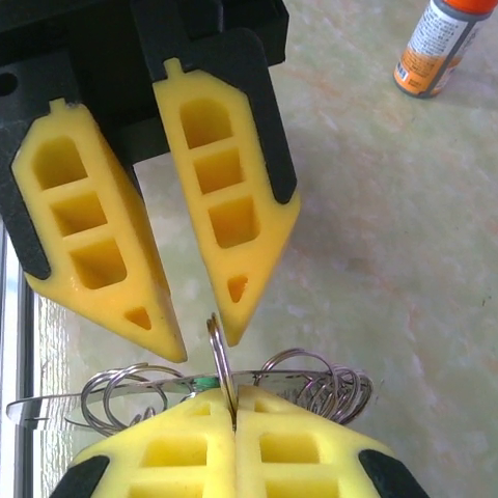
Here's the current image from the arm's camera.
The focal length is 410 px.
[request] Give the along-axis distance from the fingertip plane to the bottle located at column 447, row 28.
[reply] Roughly 33.0 cm.
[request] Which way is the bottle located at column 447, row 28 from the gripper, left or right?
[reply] Right, judging by the image.
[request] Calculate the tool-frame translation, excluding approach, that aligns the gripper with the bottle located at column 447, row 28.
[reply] Move 19.2 cm right and 10.1 cm up.
